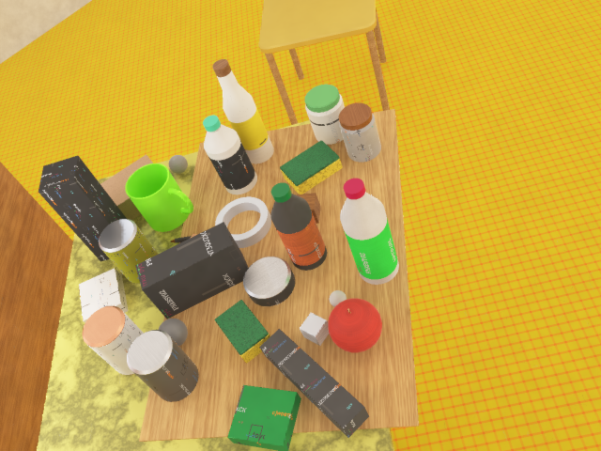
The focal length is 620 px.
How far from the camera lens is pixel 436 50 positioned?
2.74 m

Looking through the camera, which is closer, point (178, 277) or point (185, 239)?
point (178, 277)

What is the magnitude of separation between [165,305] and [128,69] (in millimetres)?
2542

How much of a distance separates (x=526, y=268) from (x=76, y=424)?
1.45m

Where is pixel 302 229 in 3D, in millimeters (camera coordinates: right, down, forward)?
(4, 7, 1002)

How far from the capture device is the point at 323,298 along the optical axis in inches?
40.86

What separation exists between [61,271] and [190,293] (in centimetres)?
54.8

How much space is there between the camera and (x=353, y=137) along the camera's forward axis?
3.774ft

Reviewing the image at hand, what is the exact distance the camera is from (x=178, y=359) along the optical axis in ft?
3.10

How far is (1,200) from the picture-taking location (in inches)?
51.69

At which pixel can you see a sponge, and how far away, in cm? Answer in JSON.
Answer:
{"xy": [311, 167], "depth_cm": 118.7}

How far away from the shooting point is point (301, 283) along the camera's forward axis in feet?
3.51

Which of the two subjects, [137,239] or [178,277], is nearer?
[178,277]

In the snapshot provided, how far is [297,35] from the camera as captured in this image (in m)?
2.28

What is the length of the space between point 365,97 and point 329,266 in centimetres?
172.9

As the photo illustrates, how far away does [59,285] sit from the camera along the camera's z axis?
4.760ft

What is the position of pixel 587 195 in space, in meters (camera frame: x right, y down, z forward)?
(0.952, -0.098, 2.070)

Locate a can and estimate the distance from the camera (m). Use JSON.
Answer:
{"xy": [126, 247], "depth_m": 1.092}

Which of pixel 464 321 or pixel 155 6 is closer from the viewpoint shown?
pixel 464 321
